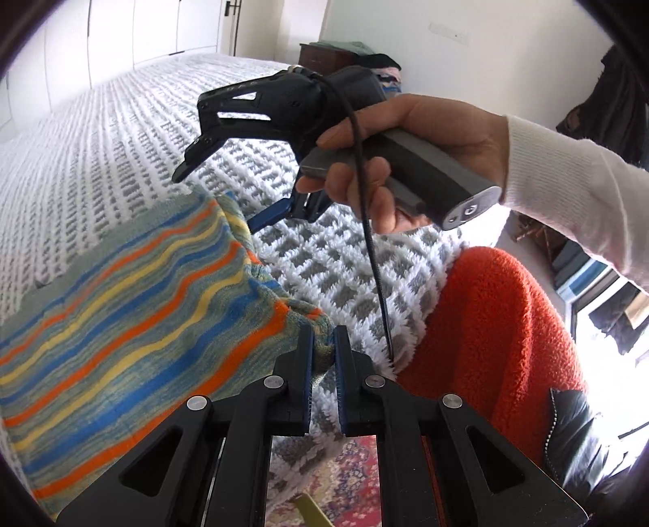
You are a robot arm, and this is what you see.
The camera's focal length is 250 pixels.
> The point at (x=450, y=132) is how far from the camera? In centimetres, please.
About 11.4 centimetres from the camera.
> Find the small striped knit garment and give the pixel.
(x=134, y=308)
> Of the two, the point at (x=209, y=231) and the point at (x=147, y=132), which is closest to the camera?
Going with the point at (x=209, y=231).
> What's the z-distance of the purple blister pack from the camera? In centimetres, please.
I can't find the purple blister pack in this picture.
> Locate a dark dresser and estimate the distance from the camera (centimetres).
(x=336, y=56), 129.2 centimetres
